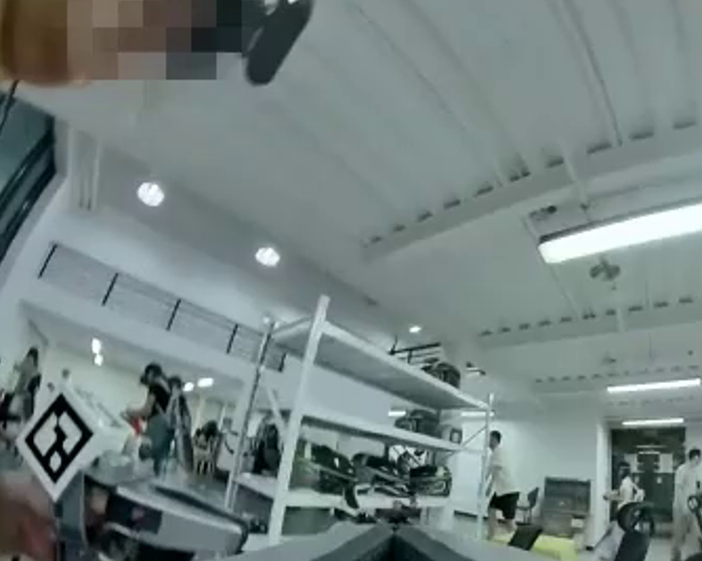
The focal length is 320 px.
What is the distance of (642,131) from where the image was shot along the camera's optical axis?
1289mm

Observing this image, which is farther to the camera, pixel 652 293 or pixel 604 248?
pixel 652 293

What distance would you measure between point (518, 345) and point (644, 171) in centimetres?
254.6

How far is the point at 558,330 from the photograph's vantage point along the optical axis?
3.001 meters

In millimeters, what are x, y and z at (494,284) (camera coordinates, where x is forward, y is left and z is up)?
(2840, -1350, 6)

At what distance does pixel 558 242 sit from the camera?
66.14 inches

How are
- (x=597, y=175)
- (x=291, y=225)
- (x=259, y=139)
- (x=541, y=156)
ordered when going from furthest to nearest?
(x=291, y=225) > (x=259, y=139) > (x=541, y=156) > (x=597, y=175)

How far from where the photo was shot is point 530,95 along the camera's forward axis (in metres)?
1.433

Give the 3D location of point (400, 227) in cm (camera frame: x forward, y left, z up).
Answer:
(254.8, -38.3, 42.2)

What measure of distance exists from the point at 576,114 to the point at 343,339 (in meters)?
1.749

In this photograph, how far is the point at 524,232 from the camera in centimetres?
220.2

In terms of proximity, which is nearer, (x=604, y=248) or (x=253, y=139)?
(x=604, y=248)

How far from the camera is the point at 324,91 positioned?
1.739 metres

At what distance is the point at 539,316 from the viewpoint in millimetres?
3065

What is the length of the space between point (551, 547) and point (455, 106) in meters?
3.306

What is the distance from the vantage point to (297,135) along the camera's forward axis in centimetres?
202.7

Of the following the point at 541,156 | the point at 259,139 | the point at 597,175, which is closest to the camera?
the point at 597,175

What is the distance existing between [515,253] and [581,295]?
916 millimetres

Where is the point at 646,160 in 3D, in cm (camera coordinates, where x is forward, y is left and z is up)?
(123.6, -143.2, 72.1)

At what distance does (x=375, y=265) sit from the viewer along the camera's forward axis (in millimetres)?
2727

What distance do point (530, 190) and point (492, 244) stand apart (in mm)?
740

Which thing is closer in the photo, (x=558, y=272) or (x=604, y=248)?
(x=604, y=248)

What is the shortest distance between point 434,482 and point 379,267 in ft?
6.045
